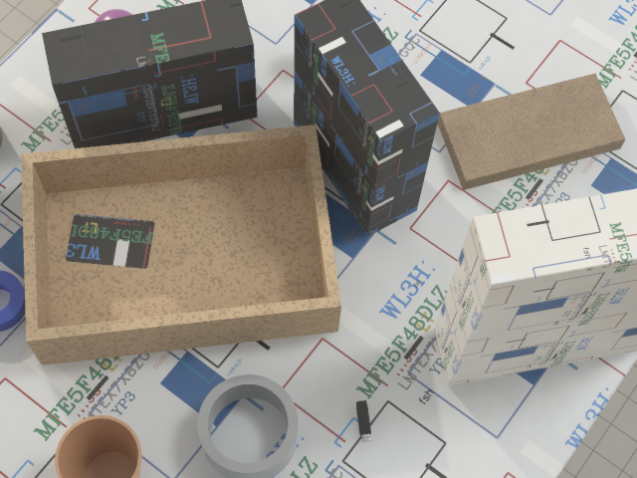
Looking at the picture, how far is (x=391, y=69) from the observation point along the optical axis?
3.529 feet

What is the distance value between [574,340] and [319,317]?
9.65 inches

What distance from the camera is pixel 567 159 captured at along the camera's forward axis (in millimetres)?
1271

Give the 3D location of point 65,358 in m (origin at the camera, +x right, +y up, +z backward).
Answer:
(-0.252, -0.119, -1.167)

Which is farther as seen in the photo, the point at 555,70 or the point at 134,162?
the point at 555,70

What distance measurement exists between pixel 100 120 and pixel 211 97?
118 millimetres

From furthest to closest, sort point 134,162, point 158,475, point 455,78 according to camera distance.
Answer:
point 455,78 > point 134,162 > point 158,475

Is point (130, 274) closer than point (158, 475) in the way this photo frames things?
No

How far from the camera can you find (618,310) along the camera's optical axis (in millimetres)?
1051

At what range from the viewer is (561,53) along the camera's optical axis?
133.6 centimetres

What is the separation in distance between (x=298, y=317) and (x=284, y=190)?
0.172 metres

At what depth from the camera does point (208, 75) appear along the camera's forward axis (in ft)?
3.901

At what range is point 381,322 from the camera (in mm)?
1202

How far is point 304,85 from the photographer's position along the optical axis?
118.1cm

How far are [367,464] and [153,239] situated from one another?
323 millimetres

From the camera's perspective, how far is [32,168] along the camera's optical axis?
117.9 centimetres

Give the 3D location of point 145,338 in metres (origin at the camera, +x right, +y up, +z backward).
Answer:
(-0.168, -0.096, -1.140)

